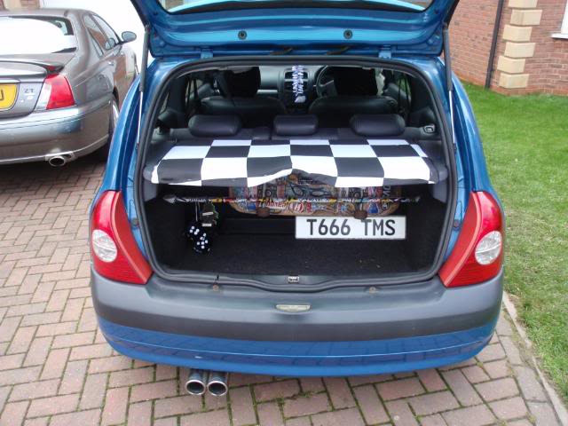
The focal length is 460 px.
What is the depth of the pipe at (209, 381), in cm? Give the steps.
Endpoints: (186, 382), (228, 386)
Real size ≈ 16.7 cm
Apparent size = √((228 − 186)² + (386 − 382)²) = 42 px
Depth = focal length × real size / apparent size = 460 × 16.7 / 42 = 182.9 cm
